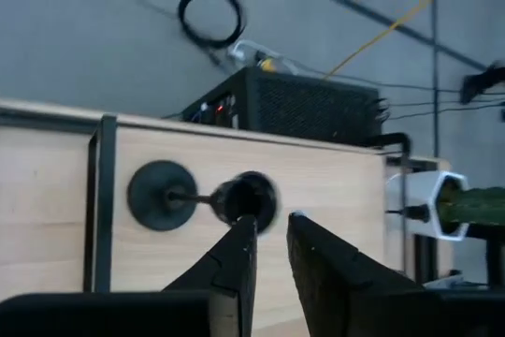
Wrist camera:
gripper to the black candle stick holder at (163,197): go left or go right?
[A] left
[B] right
[A]
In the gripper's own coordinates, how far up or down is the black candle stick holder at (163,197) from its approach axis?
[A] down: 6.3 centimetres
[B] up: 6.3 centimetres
[A]
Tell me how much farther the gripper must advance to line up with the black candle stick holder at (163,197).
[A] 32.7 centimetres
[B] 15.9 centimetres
[B]
